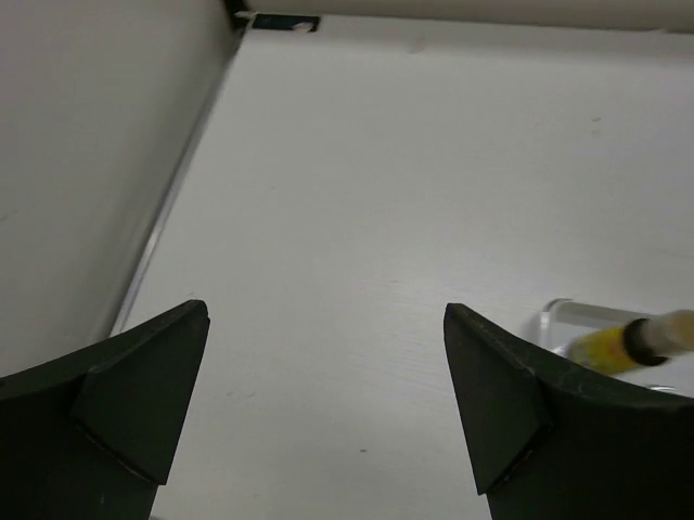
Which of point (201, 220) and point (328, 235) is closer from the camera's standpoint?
point (328, 235)

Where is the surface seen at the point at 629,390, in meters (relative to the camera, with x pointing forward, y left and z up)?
(0.074, -0.051, -0.022)

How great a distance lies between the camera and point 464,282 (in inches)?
18.27

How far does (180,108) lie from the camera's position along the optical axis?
62.0 centimetres

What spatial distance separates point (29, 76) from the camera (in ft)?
1.315

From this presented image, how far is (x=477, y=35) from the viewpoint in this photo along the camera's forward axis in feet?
1.915

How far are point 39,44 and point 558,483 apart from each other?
1.725 ft

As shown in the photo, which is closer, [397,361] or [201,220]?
[397,361]

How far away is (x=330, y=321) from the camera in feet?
1.546

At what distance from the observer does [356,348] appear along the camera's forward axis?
457mm

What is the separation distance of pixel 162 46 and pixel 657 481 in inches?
26.01

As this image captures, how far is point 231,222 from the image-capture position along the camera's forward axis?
53.5 cm

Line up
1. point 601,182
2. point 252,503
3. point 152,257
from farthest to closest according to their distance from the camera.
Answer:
point 152,257
point 601,182
point 252,503

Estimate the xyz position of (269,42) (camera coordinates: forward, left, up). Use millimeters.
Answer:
(639, 105, 335)

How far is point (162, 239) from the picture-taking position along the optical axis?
0.543 meters

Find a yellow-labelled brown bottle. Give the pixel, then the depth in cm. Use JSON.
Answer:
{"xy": [613, 345], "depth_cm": 32.6}

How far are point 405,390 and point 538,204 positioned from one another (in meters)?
0.259

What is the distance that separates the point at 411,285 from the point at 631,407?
16.53 inches
